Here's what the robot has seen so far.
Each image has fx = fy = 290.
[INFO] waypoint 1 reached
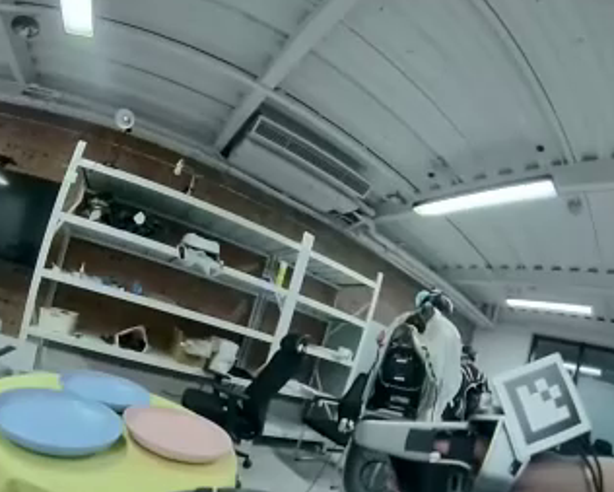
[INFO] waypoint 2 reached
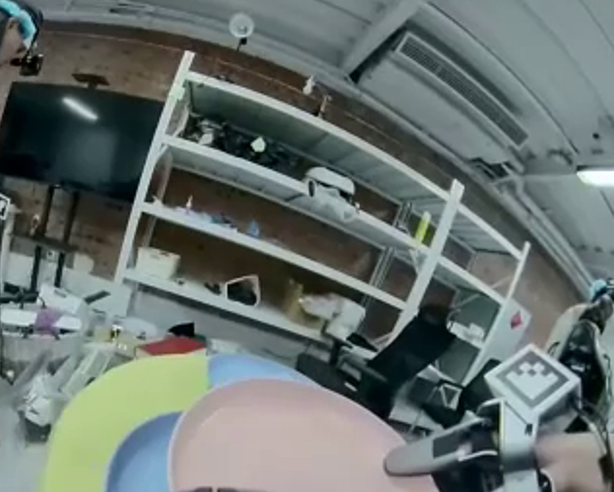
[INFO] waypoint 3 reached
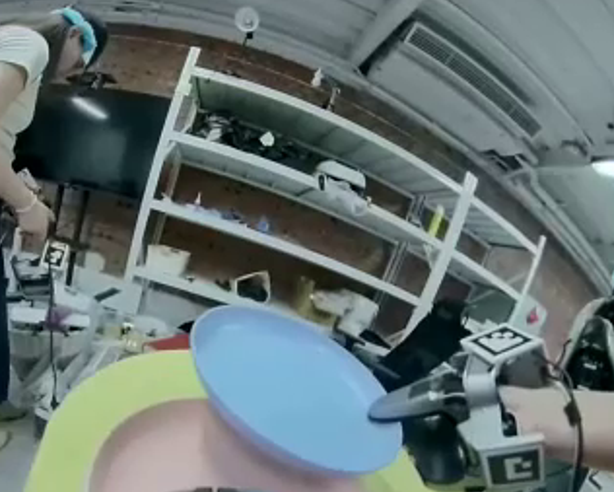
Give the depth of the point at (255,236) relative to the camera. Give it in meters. Looking through the camera, the point at (255,236) is about 1.78 metres away.
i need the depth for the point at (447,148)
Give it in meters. The range from the camera to the point at (447,148) is 2.87 metres.
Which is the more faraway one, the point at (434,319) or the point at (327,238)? Between the point at (434,319) and the point at (327,238), the one lying at greater depth is the point at (327,238).
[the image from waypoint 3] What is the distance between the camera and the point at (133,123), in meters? The distance between the lens and the point at (133,123) is 1.72 metres.
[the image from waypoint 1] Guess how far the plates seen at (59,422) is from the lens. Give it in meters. From the lens, the plates seen at (59,422) are about 0.33 metres away.
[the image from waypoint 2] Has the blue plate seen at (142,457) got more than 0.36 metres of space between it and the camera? nope
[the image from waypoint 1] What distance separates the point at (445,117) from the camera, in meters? The scene depth at the point at (445,117) is 2.34 metres.
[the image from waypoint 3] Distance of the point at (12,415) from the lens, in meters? The distance from the camera to the point at (12,415) comes out to 0.63 metres.
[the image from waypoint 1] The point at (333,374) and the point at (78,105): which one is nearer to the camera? Of the point at (333,374) and the point at (78,105), the lower depth value goes to the point at (78,105).
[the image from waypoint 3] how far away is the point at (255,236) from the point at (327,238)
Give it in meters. A straight line from the point at (327,238) to the point at (255,236) would be 0.93 metres long.
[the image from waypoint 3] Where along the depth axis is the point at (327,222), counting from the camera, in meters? The camera sees the point at (327,222) at a depth of 2.59 metres.
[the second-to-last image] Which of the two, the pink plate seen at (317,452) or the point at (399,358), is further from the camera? From the camera's viewpoint, the farther of the pink plate seen at (317,452) and the point at (399,358) is the point at (399,358).
